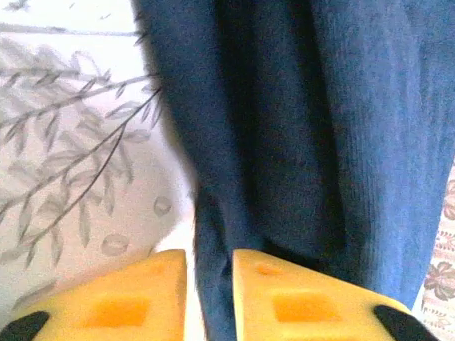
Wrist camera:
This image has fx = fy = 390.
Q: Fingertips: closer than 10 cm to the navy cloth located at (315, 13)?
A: yes
